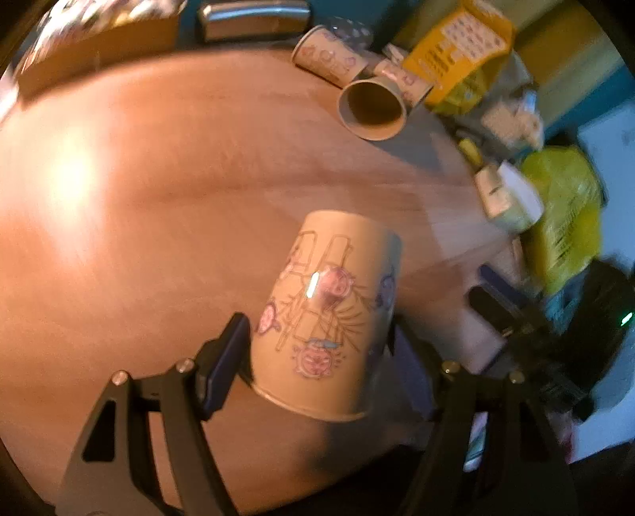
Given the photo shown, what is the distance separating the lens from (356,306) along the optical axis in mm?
97

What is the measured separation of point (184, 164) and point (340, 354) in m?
0.174

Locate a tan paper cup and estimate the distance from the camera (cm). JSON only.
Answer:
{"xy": [330, 314], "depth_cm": 9.5}

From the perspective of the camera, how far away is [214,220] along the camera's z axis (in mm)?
162

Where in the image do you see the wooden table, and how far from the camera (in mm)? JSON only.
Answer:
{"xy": [139, 218], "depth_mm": 138}

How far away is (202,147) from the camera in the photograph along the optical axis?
0.173 meters

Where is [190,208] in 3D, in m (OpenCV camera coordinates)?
(-0.090, -0.035, 0.157)

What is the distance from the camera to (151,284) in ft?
0.434

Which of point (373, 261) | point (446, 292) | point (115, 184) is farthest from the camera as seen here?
point (446, 292)

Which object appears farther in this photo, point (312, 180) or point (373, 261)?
point (312, 180)

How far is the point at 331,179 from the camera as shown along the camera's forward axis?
21.5 cm

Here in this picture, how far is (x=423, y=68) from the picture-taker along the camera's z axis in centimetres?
32.7

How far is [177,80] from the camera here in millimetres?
179

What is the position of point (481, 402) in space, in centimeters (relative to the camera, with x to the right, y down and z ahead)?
(5.9, 5.2, 6.0)

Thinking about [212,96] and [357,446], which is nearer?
[357,446]

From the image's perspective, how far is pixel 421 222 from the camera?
249 millimetres

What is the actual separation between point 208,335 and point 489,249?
1.223 feet

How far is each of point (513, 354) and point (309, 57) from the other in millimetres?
356

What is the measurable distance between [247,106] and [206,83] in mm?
60
